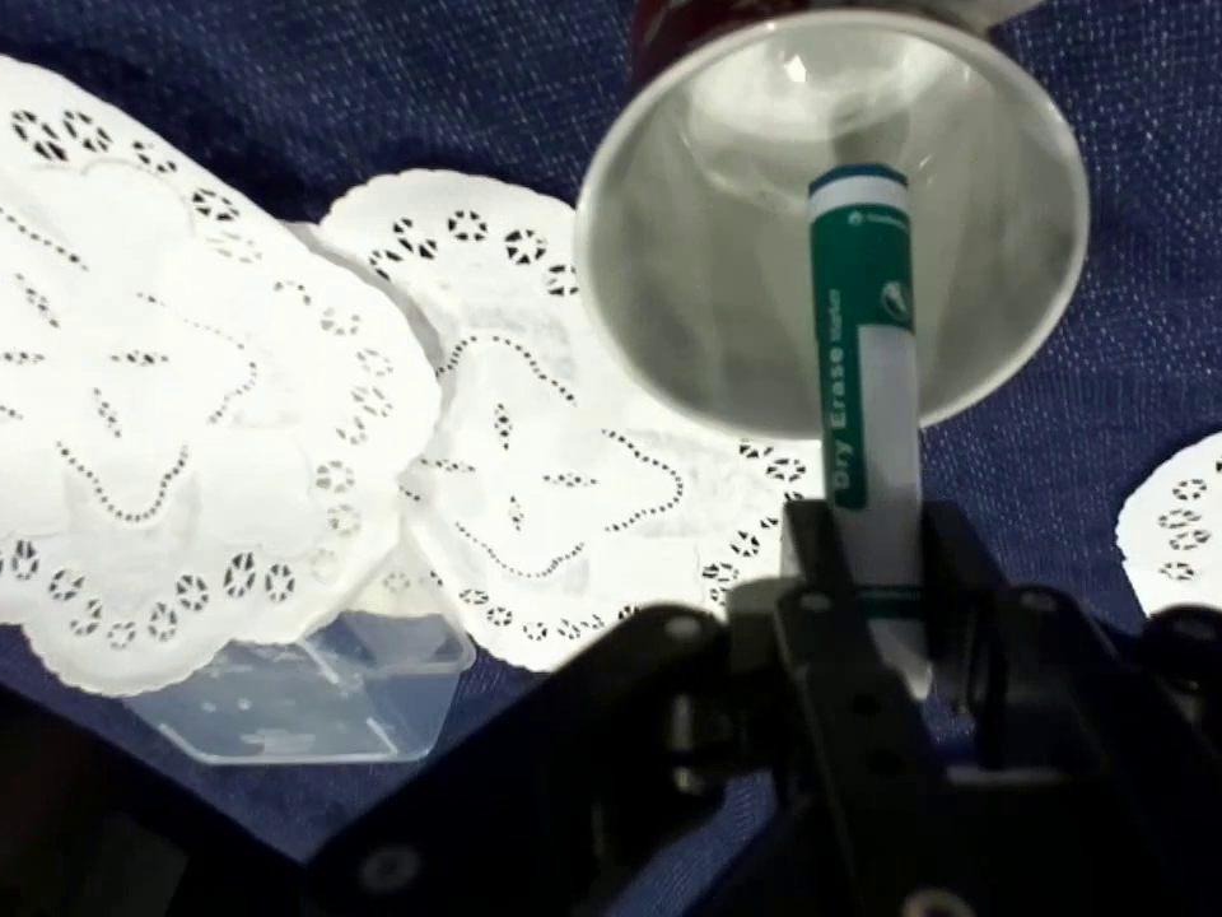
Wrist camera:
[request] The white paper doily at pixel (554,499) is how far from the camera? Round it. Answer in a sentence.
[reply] That's 36 cm.
